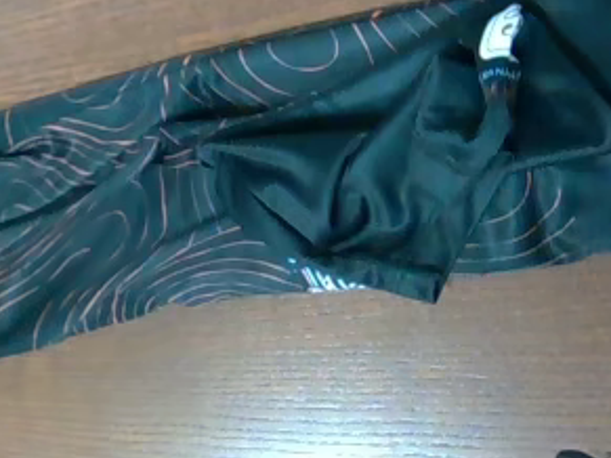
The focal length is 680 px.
Quick check: how far is the surface at (x=61, y=200) from the surface at (x=171, y=284)? Roughly is fine.
=> 9 centimeters.
What's the camera depth reading for the surface at (x=355, y=330)? Roughly is fine.
=> 34 centimeters.
How far off is the surface at (x=609, y=129) from whoever took this picture? Roughly is fine.
=> 29 centimeters.
